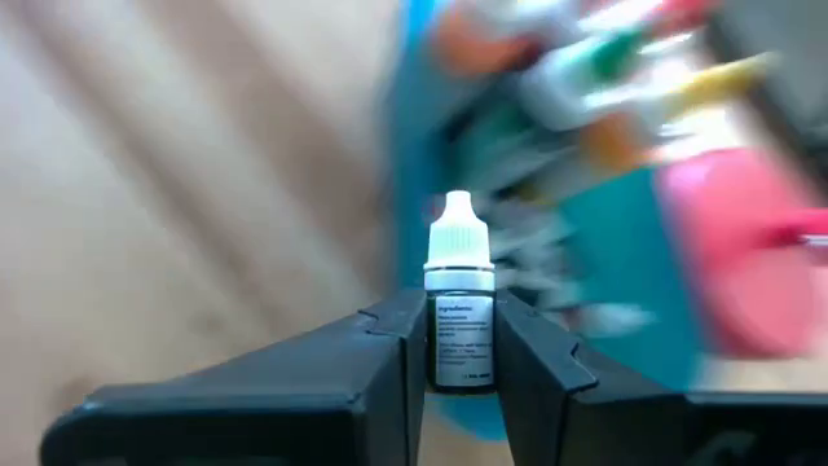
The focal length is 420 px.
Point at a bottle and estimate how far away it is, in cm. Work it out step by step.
Position in the image: (458, 267)
Opposite edges: (459, 192), (459, 394)
Size in the image = 394 - 192 = 202 px
True size: about 4.9 cm
Depth = focal length * true size / size in the image = 420 * 4.9 / 202 = 10.2 cm
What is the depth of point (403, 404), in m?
0.063
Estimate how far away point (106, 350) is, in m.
0.152
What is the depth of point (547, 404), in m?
0.066
